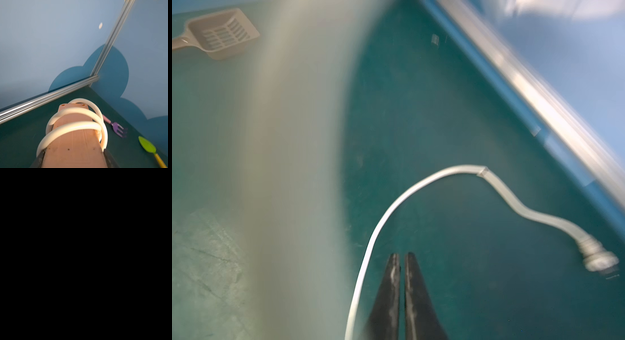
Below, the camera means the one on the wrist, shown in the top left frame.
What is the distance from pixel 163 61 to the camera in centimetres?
57.0

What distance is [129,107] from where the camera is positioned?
719mm

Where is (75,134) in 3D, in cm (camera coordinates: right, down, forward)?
(-0.8, 4.3, 8.9)

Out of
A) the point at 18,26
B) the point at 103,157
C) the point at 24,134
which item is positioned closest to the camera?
the point at 103,157

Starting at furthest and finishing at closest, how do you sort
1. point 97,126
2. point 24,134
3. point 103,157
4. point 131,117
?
1. point 131,117
2. point 24,134
3. point 97,126
4. point 103,157

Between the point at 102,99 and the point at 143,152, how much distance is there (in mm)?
360

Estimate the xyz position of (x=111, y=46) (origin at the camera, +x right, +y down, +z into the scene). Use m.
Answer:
(0.173, -0.225, 0.703)

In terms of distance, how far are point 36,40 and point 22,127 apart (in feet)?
1.081

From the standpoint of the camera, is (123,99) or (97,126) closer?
(97,126)

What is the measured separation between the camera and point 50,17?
0.320m

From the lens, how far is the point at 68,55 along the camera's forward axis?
0.495 m

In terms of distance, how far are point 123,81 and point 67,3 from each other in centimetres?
53.2

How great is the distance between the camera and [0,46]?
0.259 meters

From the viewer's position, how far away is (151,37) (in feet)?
1.897

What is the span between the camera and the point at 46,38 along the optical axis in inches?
13.82

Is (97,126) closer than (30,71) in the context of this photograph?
Yes

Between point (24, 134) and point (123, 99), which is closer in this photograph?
point (24, 134)

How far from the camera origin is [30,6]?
0.857 ft

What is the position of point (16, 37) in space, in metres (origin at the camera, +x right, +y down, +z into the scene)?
(-0.191, -0.122, 0.277)

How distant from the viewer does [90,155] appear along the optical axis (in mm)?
76

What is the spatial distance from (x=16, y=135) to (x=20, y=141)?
2.8 cm

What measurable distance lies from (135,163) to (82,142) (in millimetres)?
595

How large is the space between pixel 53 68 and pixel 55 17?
0.199 metres
